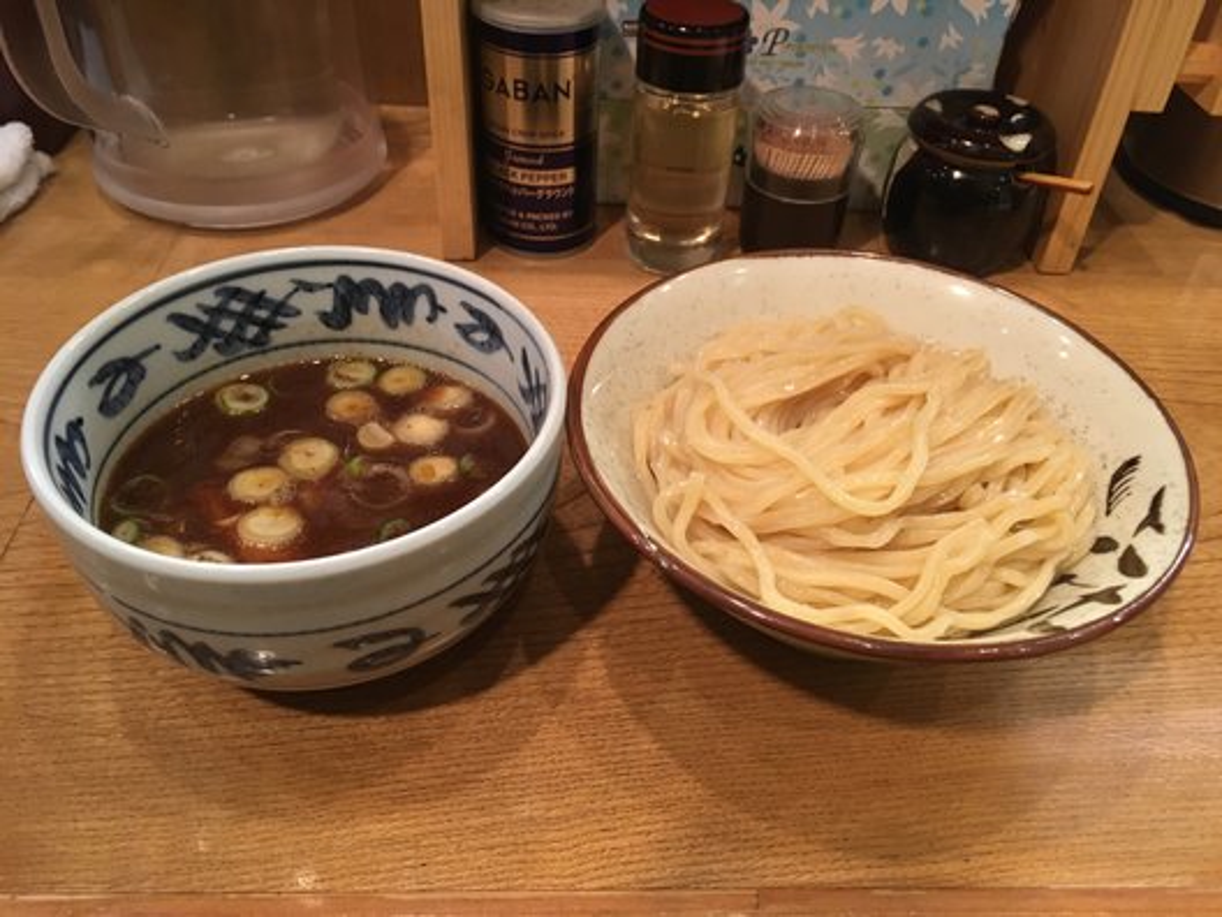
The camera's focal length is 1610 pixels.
> Estimate the camera's range to the black jar with lid located at (968, 181). Report lengths in centimetres.
around 70.3 cm
> Looking at this photo, what's the depth of pixel (954, 239) (centimetres)?
around 71.8 cm
> depth from camera for pixel (221, 165)
Report lengths in centimetres.
around 75.6 cm
